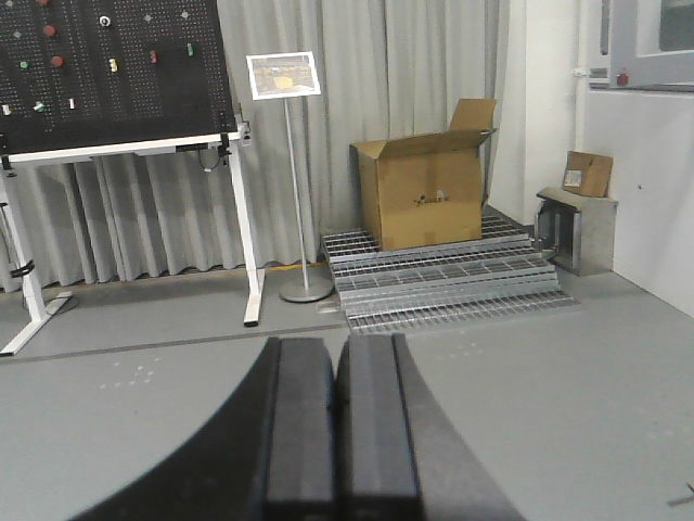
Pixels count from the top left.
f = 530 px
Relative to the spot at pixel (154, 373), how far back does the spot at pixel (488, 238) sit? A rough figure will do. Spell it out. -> fifty-three centimetres
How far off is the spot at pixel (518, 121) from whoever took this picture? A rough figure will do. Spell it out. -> two hundred ninety-one centimetres
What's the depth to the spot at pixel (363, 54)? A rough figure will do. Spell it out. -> two hundred eighty-five centimetres
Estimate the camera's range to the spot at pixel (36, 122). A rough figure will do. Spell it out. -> two hundred ten centimetres
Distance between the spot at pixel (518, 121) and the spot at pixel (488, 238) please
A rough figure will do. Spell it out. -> seventy-seven centimetres
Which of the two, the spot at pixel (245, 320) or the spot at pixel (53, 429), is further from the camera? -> the spot at pixel (245, 320)
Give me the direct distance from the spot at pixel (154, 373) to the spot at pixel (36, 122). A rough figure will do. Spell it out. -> one hundred eight centimetres
